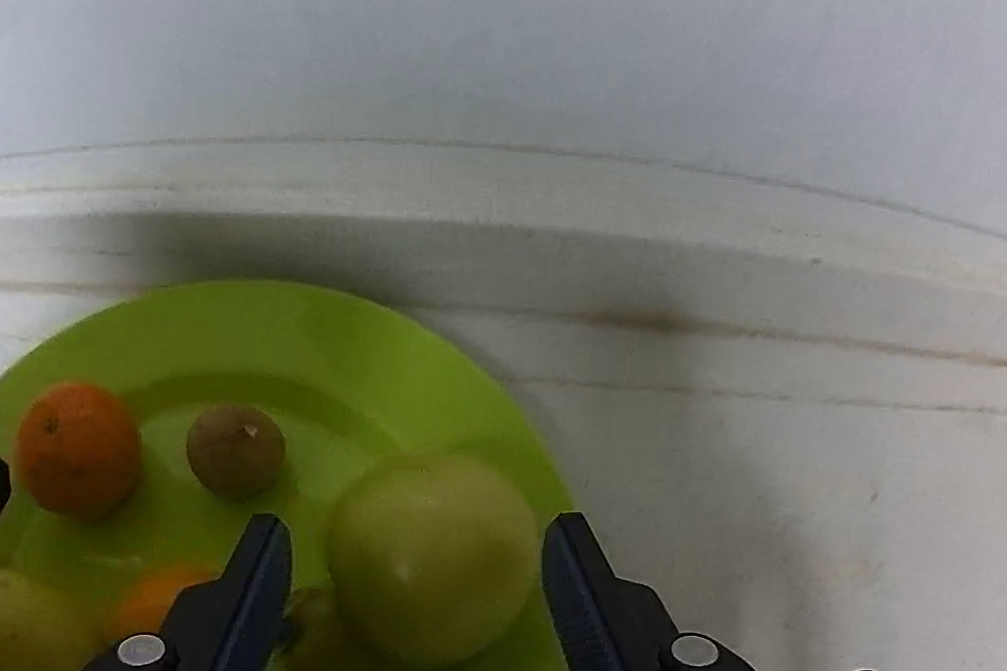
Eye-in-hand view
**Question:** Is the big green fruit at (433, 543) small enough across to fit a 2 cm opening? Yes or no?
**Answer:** no

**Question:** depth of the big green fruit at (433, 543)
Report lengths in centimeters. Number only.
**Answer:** 13.5

